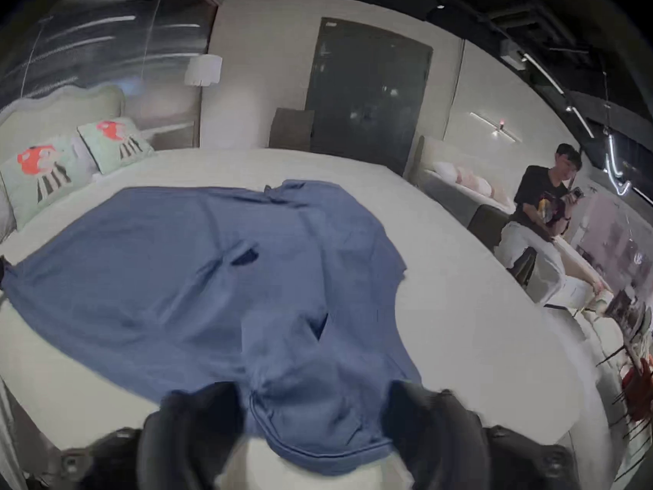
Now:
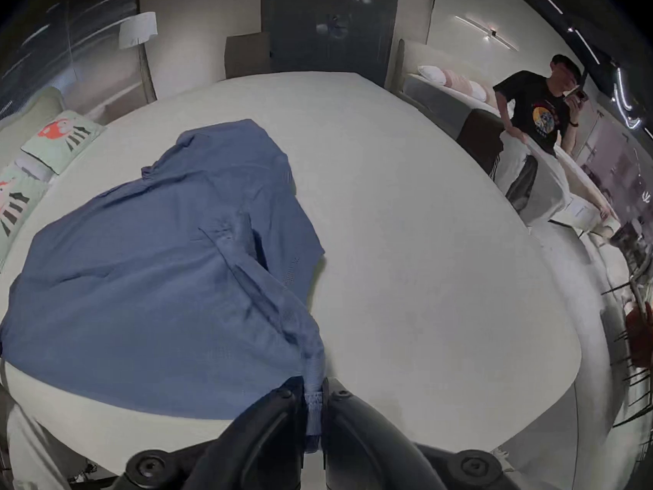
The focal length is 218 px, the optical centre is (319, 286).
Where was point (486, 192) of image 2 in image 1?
[503, 277]
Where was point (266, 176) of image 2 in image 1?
[351, 243]
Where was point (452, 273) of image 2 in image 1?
[490, 333]
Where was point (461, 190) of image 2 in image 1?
[486, 276]
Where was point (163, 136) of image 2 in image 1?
[230, 181]
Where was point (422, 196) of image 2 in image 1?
[461, 278]
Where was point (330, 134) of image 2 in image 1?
[386, 221]
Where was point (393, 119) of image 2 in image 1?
[427, 214]
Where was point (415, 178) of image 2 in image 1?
[454, 264]
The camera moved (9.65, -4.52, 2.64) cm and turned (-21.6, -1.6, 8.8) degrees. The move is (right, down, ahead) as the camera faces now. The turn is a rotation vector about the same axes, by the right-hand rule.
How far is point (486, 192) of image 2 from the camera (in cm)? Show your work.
Match in image 1: (503, 277)
Lens distortion: too large to triangulate
Estimated depth ≈ 27.1 cm
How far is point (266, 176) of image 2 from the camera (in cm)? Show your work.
Match in image 1: (351, 243)
Lens distortion: too large to triangulate
Estimated depth ≈ 22.8 cm
